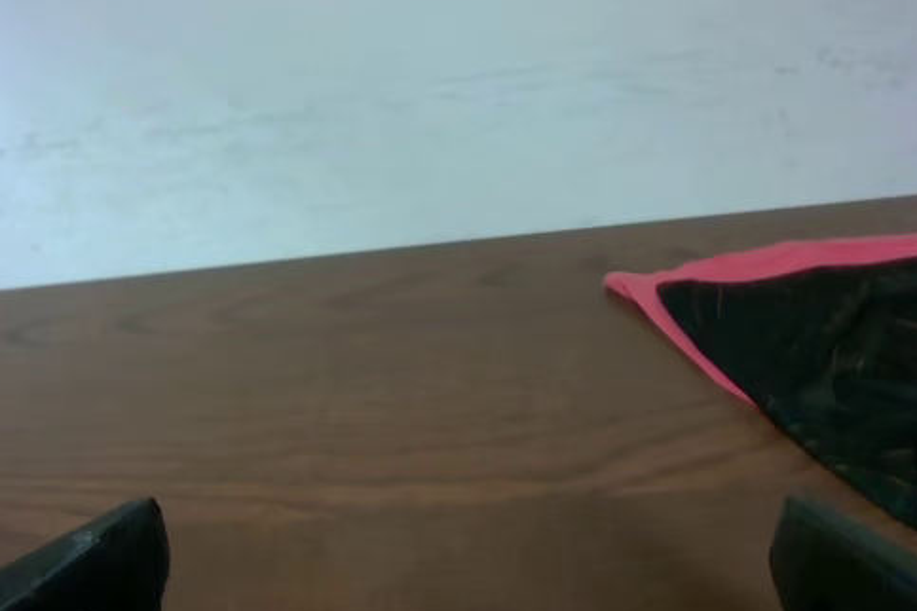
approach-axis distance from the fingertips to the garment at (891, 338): 0.280 metres
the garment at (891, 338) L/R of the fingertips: right
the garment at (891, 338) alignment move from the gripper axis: right: 0.270 metres and down: 0.099 metres
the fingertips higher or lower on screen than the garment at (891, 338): lower
